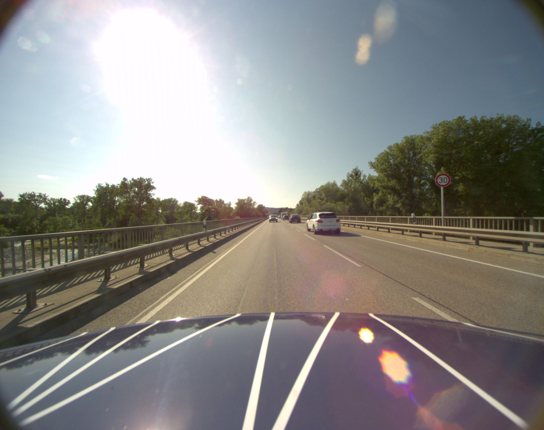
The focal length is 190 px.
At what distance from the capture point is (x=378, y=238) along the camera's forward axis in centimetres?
1176

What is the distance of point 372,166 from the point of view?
79022mm

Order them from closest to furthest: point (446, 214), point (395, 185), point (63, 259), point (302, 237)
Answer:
1. point (63, 259)
2. point (302, 237)
3. point (446, 214)
4. point (395, 185)

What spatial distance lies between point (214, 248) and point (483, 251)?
1100cm

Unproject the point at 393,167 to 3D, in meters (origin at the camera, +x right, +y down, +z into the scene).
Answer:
(40.92, -16.67, 64.79)

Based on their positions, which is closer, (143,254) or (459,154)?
(143,254)

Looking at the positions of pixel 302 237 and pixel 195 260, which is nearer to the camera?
pixel 195 260

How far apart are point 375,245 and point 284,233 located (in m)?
8.87

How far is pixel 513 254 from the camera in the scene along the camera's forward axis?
6043 millimetres

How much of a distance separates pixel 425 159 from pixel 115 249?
71.8 m

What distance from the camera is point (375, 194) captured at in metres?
79.3

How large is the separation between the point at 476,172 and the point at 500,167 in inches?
203

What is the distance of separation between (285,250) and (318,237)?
531cm

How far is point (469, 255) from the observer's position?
6.65 meters

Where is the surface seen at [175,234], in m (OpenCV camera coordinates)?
(-4.84, 0.84, 9.50)

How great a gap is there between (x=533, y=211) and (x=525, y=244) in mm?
79794

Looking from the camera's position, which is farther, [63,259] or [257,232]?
[257,232]

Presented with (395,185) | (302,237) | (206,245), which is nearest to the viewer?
(206,245)

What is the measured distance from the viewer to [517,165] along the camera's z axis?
150 ft

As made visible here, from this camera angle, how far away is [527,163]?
4464 centimetres

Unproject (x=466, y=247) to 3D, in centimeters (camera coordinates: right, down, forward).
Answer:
(755, 118, 745)

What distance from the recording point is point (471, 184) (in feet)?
160

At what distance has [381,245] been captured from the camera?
9239 mm
